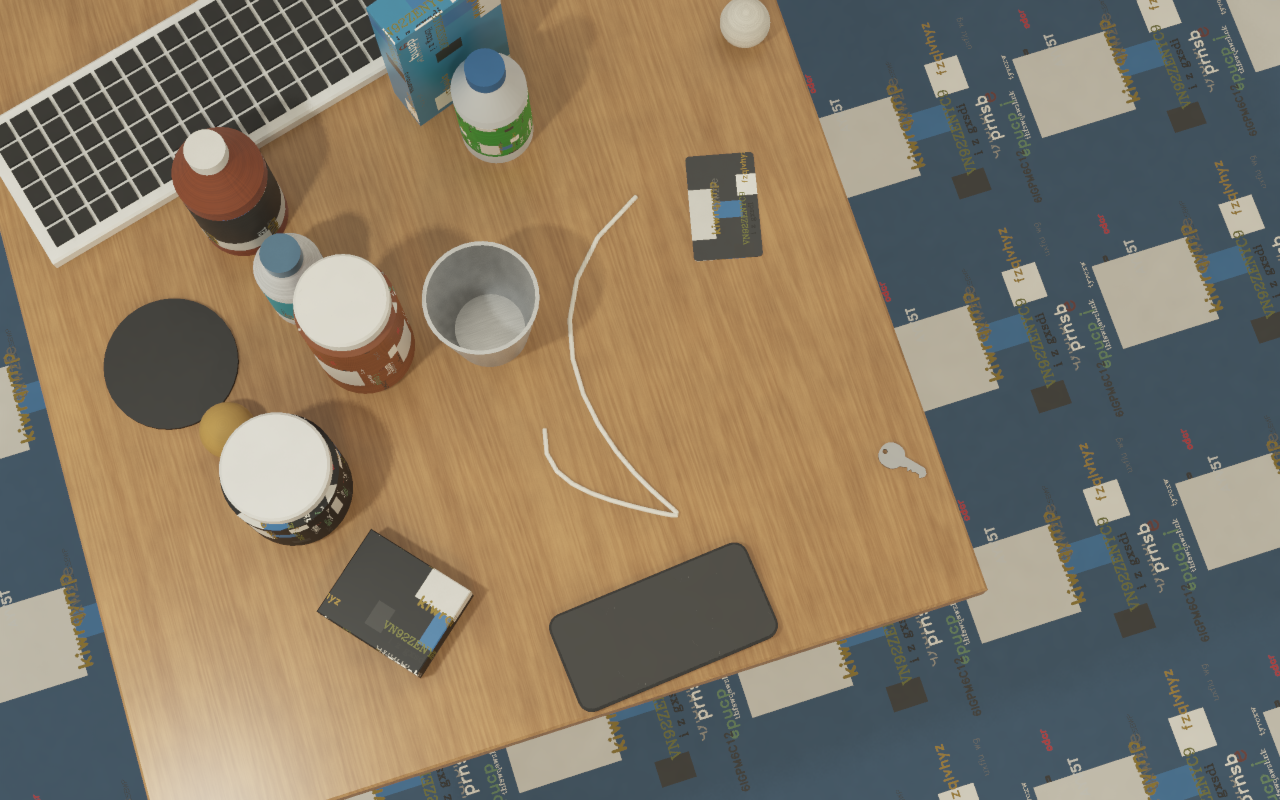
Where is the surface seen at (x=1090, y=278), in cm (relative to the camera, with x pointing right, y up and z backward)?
(55.6, 15.0, -252.2)

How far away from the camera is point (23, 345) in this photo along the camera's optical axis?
2.512m

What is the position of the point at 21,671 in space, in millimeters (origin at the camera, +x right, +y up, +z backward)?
(-734, -322, -2423)

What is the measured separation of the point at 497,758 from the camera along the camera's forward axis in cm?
239.6

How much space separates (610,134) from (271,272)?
0.301m

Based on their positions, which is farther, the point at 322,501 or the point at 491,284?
the point at 491,284

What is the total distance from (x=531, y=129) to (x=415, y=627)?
399mm

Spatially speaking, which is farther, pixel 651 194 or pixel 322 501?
pixel 651 194

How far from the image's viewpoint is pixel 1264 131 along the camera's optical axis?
2563 millimetres

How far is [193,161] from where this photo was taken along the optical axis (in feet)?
4.765

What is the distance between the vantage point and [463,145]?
161.1 cm

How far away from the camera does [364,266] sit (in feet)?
4.738

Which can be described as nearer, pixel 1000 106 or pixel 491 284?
pixel 491 284

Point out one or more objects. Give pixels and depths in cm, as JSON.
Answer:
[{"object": "jar", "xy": [354, 323], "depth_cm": 143.5}, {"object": "ball", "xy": [221, 425], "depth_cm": 151.8}]

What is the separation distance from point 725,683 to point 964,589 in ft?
3.004

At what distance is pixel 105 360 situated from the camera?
157.0 cm

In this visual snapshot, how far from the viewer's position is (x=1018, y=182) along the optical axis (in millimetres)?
2550

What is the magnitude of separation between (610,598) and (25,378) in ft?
4.053
